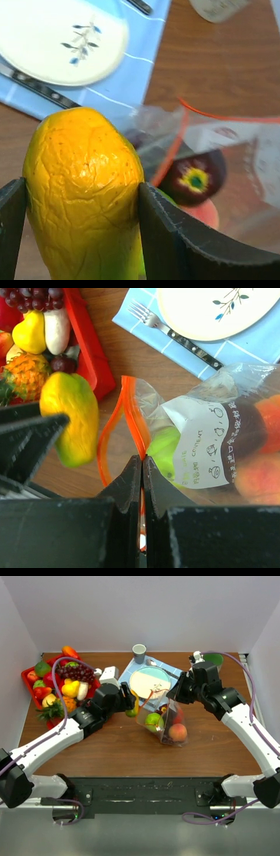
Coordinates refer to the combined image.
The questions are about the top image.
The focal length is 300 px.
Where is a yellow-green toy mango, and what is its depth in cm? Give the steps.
Location: (83, 205)
Endpoints: (28, 214), (137, 213)
Apparent size = √((137 - 28)² + (214 - 213)²) = 109 px
True size ≈ 5.0 cm
Distance from the camera = focal length × true size / apparent size = 300 × 5.0 / 109 = 13.8 cm
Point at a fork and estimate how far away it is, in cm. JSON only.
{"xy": [1, 68], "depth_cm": 35.2}
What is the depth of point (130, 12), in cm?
46.0
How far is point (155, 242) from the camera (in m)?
0.104
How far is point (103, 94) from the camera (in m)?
0.410
